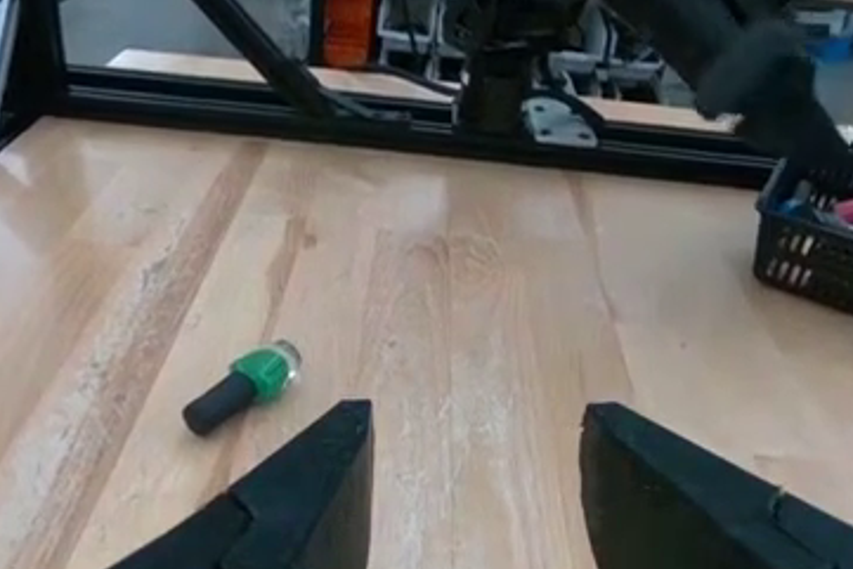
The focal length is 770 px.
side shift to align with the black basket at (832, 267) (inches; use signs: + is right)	+9.6
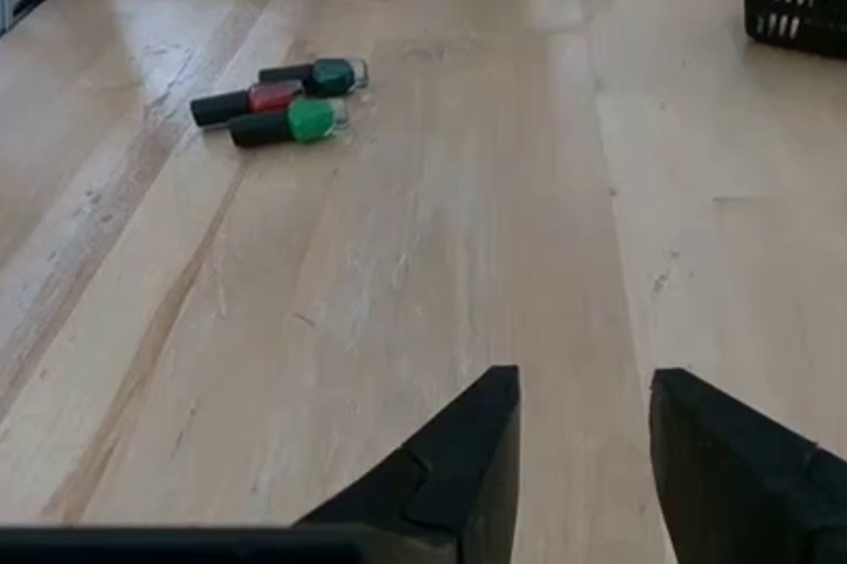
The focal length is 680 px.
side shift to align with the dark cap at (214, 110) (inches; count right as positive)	-7.1
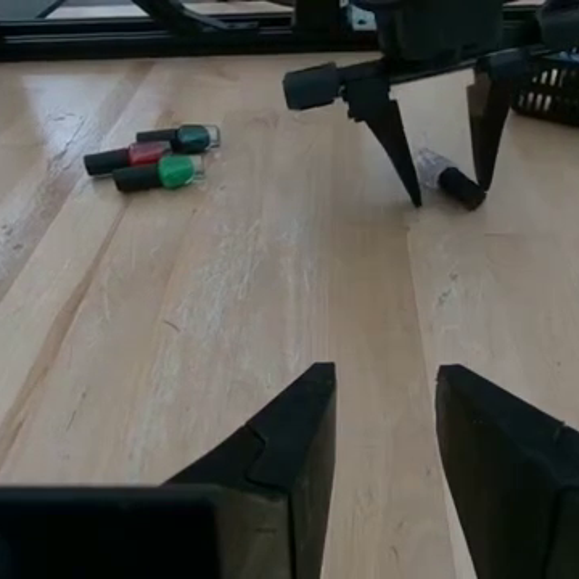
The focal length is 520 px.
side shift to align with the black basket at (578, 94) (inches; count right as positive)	+6.8
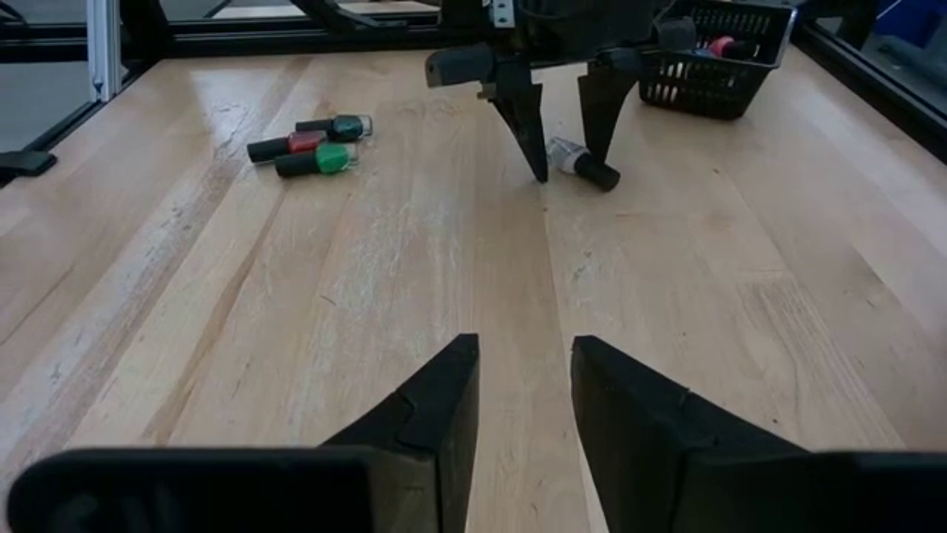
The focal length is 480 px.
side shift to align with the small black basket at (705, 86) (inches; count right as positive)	+6.9
